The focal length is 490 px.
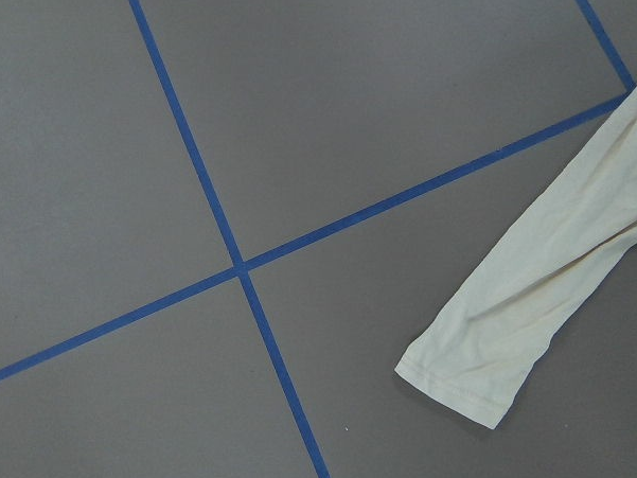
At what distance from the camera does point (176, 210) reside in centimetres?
48.2

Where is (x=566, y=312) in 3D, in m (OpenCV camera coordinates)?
(0.215, 0.063, 0.427)

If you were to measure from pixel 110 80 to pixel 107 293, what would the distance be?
0.219m

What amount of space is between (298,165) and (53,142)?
25.6cm

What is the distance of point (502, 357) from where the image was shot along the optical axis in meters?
0.428

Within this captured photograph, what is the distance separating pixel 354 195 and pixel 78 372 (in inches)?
12.32

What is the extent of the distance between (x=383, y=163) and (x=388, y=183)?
0.020 metres

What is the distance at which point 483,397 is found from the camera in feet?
1.386

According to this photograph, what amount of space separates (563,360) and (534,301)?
0.187ft

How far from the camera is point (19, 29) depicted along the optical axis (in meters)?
0.530

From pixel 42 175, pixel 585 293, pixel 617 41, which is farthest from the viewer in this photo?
pixel 42 175

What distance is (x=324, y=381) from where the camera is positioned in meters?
0.445

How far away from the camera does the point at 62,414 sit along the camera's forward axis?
1.524ft

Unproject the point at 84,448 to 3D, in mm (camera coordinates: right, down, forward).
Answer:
(-220, 197, 458)

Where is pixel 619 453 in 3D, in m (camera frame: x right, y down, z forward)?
(0.254, 0.181, 0.412)

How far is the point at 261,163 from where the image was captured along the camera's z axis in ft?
1.577

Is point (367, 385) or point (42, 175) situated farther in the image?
point (42, 175)

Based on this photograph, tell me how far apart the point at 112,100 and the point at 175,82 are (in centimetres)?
6.8

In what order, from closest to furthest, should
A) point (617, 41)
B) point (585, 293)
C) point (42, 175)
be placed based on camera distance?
point (585, 293) < point (617, 41) < point (42, 175)

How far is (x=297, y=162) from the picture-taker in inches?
18.78

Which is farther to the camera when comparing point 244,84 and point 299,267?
point 244,84

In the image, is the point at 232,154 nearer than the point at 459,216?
No

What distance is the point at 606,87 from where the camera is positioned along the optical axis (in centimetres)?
45.7
